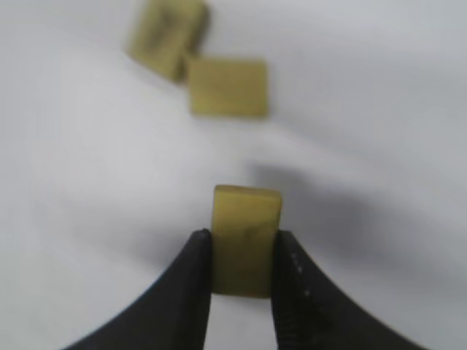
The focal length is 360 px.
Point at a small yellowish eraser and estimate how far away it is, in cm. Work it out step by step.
Pixel: (245, 213)
Edge pixels: (239, 295), (249, 187)
Size in the image = sqrt((249 - 239)**2 + (295 - 187)**2) = 108 px
Actual size ~ 3.4 cm
Distance = focal length * actual size / size in the image = 360 * 3.4 / 108 = 11.3 cm
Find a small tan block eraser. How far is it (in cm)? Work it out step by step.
Pixel: (168, 33)
Edge pixels: (140, 21), (195, 43)
Size in the image = sqrt((195 - 140)**2 + (43 - 21)**2) = 59 px
Actual size ~ 2.7 cm
Distance = focal length * actual size / size in the image = 360 * 2.7 / 59 = 16.5 cm
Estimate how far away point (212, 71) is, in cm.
15.6
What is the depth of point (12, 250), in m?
0.176
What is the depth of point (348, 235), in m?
0.167
